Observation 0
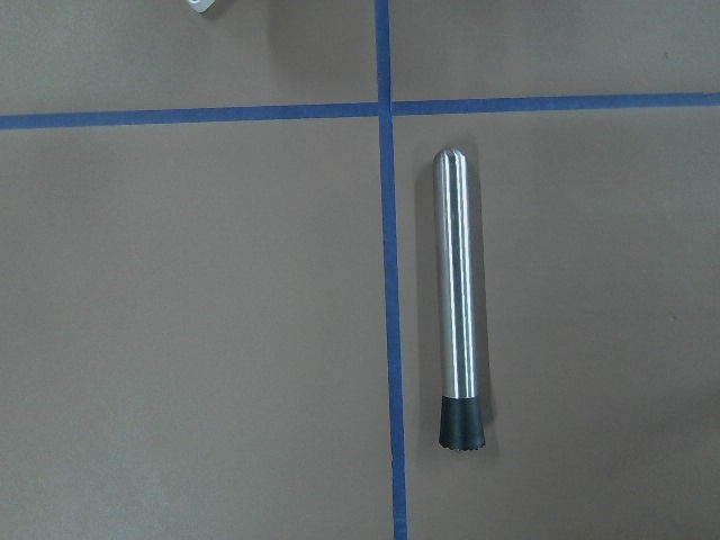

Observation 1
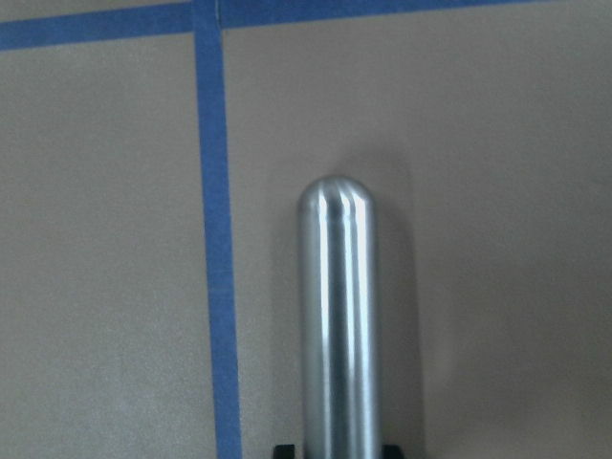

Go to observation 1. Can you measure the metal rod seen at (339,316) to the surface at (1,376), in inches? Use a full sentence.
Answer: In the real scene, the metal rod seen at (339,316) and the surface at (1,376) are separated by 5.8 inches, point to point.
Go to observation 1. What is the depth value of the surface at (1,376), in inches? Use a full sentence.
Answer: In camera coordinates, the surface at (1,376) has a depth of 7.1 inches.
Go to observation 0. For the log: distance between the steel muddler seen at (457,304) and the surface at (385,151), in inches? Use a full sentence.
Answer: From the steel muddler seen at (457,304) to the surface at (385,151) it is 4.8 inches.
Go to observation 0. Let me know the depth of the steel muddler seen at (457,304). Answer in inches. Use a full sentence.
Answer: The steel muddler seen at (457,304) appears at a camera distance of 14.4 inches.
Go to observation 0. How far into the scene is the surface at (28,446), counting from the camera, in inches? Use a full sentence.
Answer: Seen from the camera, the surface at (28,446) lies at a depth of 14.9 inches.
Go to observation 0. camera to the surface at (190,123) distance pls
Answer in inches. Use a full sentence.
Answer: As far as I can tell, the surface at (190,123) is 14.7 inches from the camera.
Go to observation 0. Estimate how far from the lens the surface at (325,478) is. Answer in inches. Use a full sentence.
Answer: The camera is separated from the surface at (325,478) by 15.1 inches.
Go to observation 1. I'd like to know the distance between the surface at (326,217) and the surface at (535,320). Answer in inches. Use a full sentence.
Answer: distance from the surface at (326,217) to the surface at (535,320) is roughly 3.0 inches
